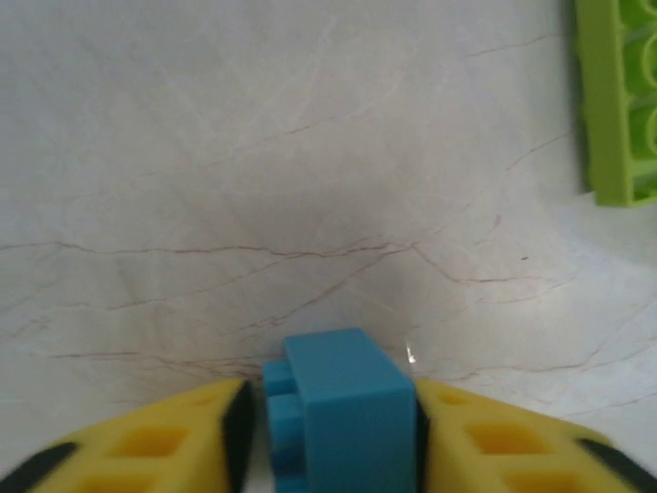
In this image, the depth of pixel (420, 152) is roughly 3.7 inches.
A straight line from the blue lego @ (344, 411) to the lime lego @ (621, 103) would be 3.7 inches long.
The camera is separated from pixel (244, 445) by 3.4 inches.
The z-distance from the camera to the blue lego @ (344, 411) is 2.6 inches.
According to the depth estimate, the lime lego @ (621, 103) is 3.6 inches from the camera.
